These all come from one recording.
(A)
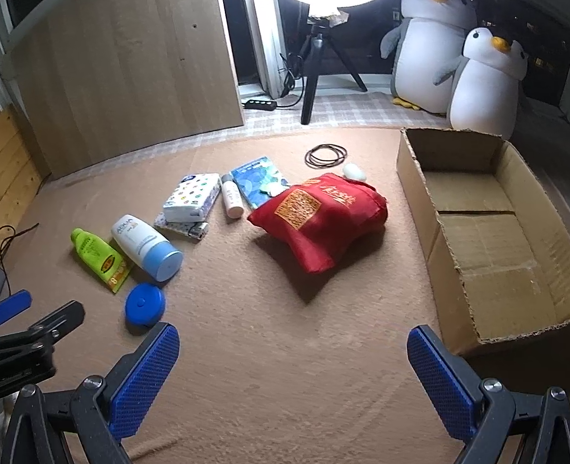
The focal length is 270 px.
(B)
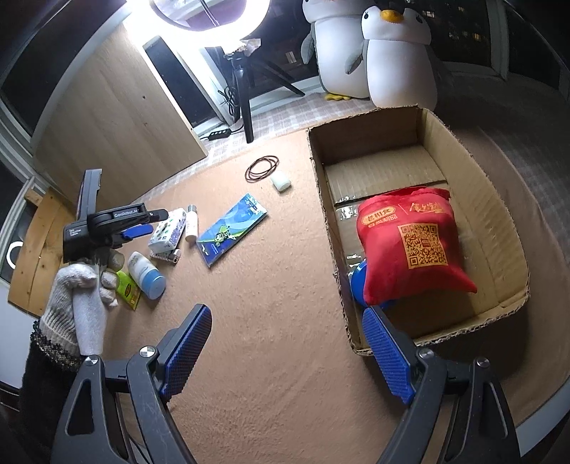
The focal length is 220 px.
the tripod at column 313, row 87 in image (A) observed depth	16.3 inches
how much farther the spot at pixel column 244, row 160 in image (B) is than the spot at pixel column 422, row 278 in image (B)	9.3 inches
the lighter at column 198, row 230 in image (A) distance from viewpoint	12.3 inches
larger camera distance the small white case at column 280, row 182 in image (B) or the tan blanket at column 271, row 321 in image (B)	The small white case
